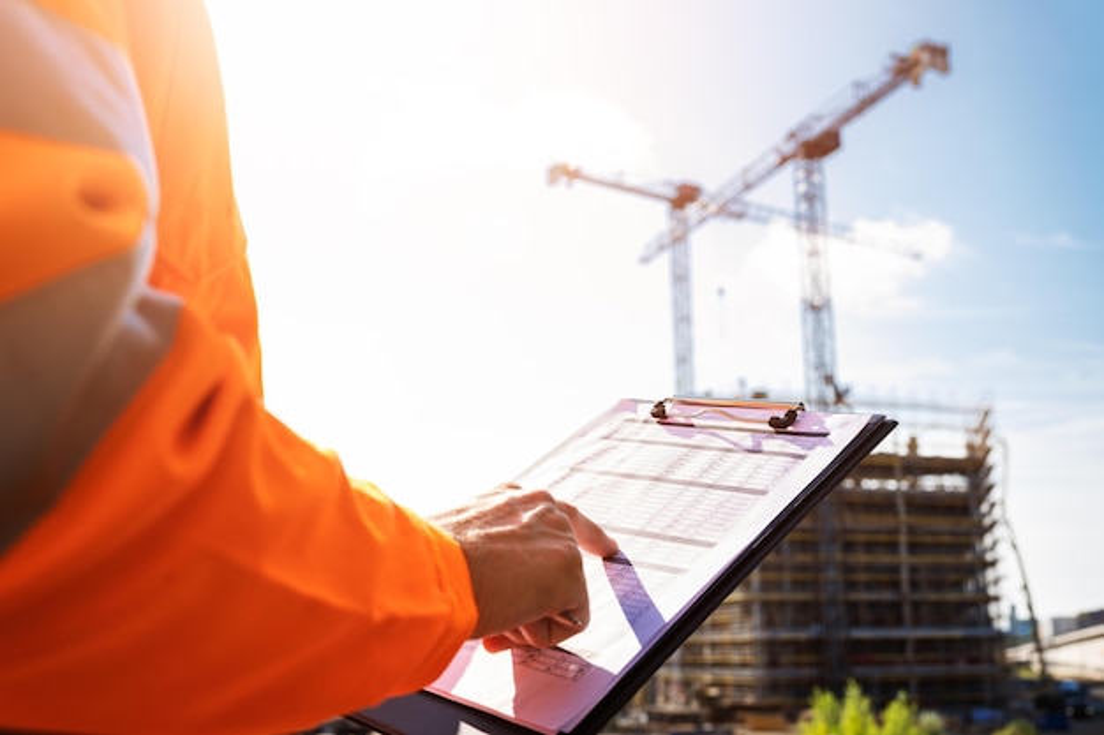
Actual length of the black clipboard clip, please. I need it in centimeters. Roughly is fine. -> about 12cm
